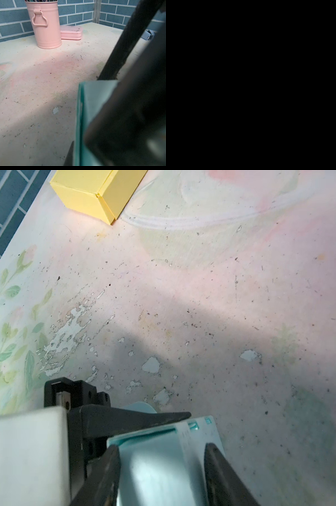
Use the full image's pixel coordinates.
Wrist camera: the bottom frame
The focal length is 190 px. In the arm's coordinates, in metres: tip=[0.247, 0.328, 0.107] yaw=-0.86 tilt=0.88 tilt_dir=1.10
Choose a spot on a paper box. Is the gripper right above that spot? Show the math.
Paper box: pixel (159, 469)
Spot straight below the gripper: (157, 454)
Offset right in the image ≈ 0.005 m
Offset up in the image ≈ -0.005 m
Image right, in the arm's axes = (cos(yaw), sin(yaw)) = (cos(-0.86), sin(-0.86)) = (0.652, -0.758)
Image up, in the arm's axes = (-sin(yaw), cos(yaw)) = (0.758, 0.652)
Move = offset right × image right + offset up × image up = 0.005 × (0.652, -0.758) + (-0.005) × (0.758, 0.652) = (-0.001, -0.007) m
New position = tip + move = (0.247, 0.328) + (-0.001, -0.007) = (0.246, 0.321) m
Length of the move = √((-0.001)² + (-0.007)²) = 0.007 m
Lined up (within 0.02 m)? 0.007 < 0.02, so yes
